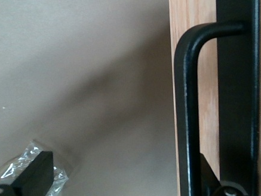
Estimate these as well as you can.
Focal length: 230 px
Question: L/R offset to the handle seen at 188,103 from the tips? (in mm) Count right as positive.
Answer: 34

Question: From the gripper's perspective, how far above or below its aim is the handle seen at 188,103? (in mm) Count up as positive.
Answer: 48

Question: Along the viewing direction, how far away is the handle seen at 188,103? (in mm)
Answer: 101

